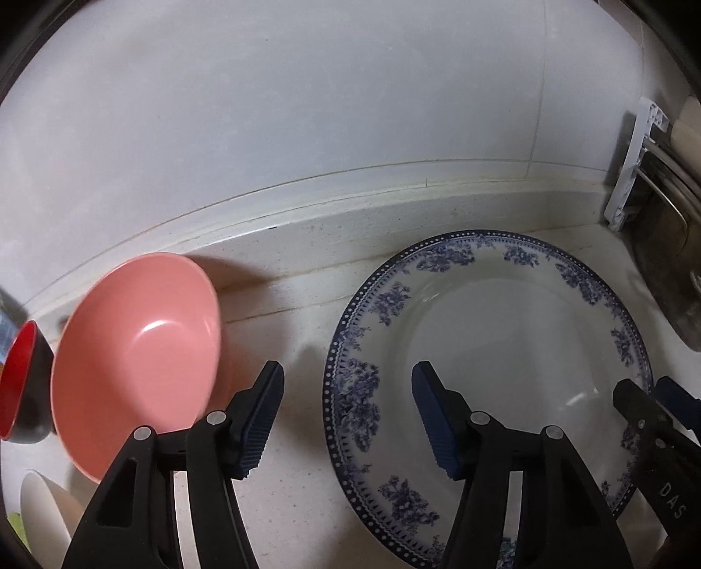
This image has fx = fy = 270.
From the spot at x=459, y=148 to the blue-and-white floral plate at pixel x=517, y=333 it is 117 mm.
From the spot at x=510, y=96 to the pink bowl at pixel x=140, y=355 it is 284 mm.
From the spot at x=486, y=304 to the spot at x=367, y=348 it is 79 mm.
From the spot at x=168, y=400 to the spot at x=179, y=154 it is 137 mm.
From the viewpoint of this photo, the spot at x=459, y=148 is 139 mm away.
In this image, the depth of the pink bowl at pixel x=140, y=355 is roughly 131 mm.
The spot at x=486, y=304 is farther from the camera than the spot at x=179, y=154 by 36 mm.
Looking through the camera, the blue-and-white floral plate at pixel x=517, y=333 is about 132 mm away.
